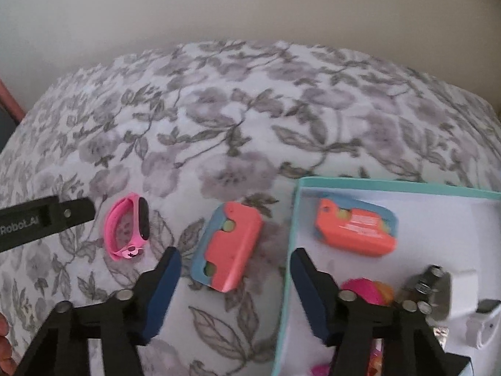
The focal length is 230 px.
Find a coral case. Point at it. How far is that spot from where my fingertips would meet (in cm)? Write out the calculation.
Where the fingertips would meet: pixel (235, 253), depth: about 12.9 cm
Coral case: pixel (230, 247), depth: about 16.8 cm
Forward = object depth - fingertip depth = 16.8 - 12.9 = 3.9 cm
Right of the fingertips: about -0.4 cm
Down from the fingertips: about 0.6 cm
Total distance = sqrt(forward^2 + right^2 + down^2) = sqrt(3.9^2 + (-0.4)^2 + 0.6^2) = 4.0 cm
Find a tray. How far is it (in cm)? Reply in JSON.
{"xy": [393, 185], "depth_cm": 15.6}
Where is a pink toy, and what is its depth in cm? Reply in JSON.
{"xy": [367, 290], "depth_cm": 11.5}
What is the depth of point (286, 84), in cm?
27.2
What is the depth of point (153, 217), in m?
0.21
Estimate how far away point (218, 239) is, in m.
0.17
